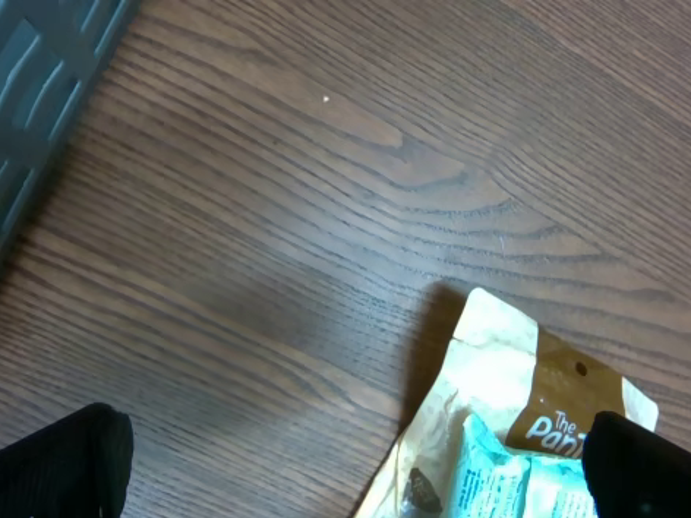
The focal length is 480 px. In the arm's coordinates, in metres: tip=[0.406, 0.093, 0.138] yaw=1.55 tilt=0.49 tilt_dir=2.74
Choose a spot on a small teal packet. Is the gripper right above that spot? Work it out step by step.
Small teal packet: pixel (518, 489)
Spot straight below the gripper: (292, 328)
Error right in the picture ≈ 0.099 m
Error up in the picture ≈ -0.069 m
Picture right, in the arm's axes = (cos(yaw), sin(yaw)) = (cos(1.55), sin(1.55)) = (0.021, 1.000)
Picture up, in the arm's axes = (-sin(yaw), cos(yaw)) = (-1.000, 0.021)
Move = error right × picture right + error up × picture up = 0.099 × (0.021, 1.000) + (-0.069) × (-1.000, 0.021) = (0.071, 0.098) m
Target = tip + move = (0.406, 0.093) + (0.071, 0.098) = (0.477, 0.191) m
Length of the move = √(0.071² + 0.098²) = 0.121 m
Lined up (within 0.02 m)? 0.121 ≥ 0.02, so no
